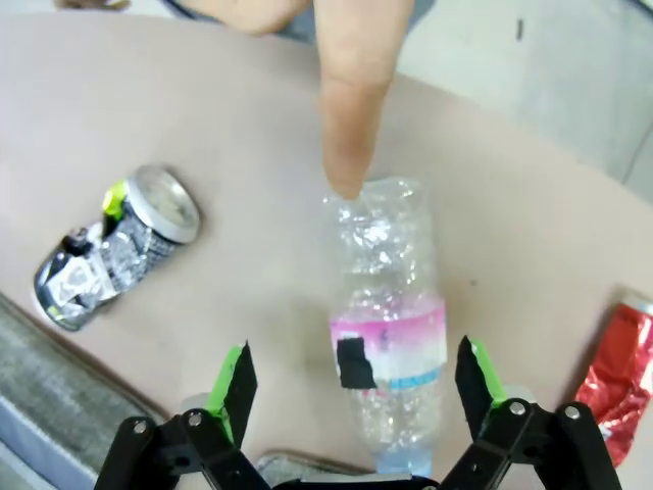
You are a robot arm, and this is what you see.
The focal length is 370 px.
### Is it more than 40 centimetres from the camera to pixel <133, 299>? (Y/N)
N

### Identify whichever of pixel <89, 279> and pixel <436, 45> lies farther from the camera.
Pixel <436, 45>

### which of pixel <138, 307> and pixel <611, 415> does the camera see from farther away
Pixel <138, 307>

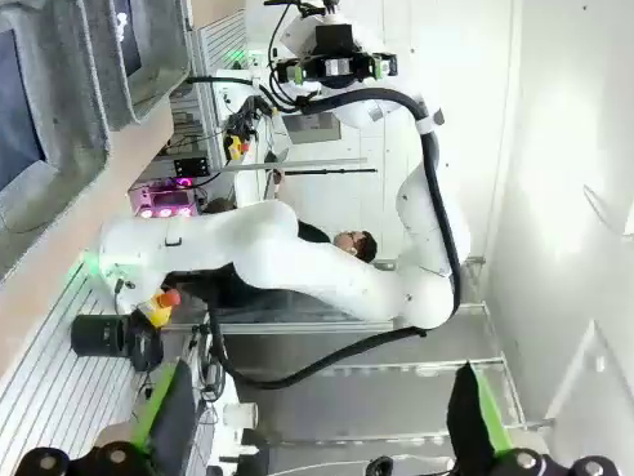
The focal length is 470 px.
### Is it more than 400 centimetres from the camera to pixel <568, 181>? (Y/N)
N

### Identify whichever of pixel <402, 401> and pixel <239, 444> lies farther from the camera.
Pixel <402, 401>

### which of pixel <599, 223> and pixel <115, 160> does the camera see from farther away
Pixel <599, 223>

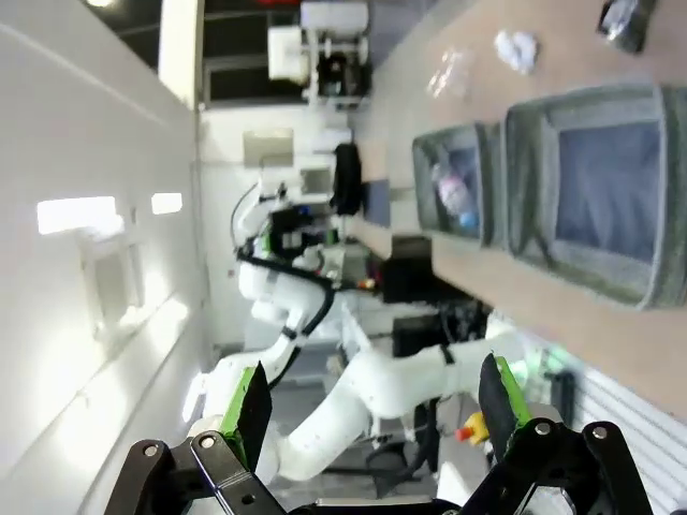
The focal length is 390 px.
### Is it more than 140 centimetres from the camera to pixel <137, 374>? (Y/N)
Y

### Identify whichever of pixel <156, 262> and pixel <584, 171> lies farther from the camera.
Pixel <156, 262>

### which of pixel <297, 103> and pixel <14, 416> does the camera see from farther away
Pixel <297, 103>

